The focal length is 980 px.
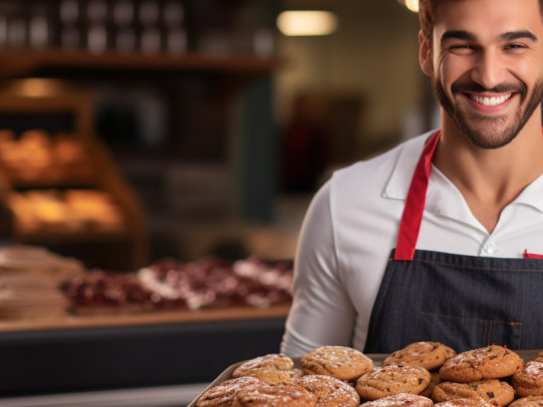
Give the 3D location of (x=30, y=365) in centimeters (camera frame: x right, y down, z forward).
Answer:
(-63, 42, 260)

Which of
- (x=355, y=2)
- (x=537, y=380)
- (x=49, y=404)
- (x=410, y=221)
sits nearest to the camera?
(x=537, y=380)

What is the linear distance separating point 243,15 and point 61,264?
2980 millimetres

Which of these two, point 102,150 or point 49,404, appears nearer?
point 49,404

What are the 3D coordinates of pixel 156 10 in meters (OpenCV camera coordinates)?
(-0.64, -1.09, 5.59)

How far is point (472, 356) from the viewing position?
1.52 m

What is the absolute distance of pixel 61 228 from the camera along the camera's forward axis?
17.0 ft

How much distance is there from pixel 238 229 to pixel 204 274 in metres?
3.12

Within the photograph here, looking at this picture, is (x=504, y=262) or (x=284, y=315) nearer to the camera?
(x=504, y=262)

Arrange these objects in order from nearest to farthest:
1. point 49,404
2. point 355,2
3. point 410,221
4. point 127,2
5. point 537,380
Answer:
point 537,380 → point 410,221 → point 49,404 → point 127,2 → point 355,2

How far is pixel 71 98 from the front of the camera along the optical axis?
19.0 feet

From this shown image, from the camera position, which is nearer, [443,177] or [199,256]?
[443,177]

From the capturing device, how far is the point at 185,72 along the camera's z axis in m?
6.10

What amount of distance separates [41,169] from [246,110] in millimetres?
2110

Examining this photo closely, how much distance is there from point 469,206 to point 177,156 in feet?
15.2

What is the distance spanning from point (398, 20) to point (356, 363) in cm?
882

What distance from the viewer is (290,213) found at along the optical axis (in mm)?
8794

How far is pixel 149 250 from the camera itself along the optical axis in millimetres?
6248

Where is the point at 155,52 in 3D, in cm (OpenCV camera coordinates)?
(-64, -84, 552)

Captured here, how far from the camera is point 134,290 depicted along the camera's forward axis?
3.06 meters

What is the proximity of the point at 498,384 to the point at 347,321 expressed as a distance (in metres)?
0.44

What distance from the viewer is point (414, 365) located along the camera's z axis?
157 centimetres

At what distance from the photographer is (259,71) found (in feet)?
18.4
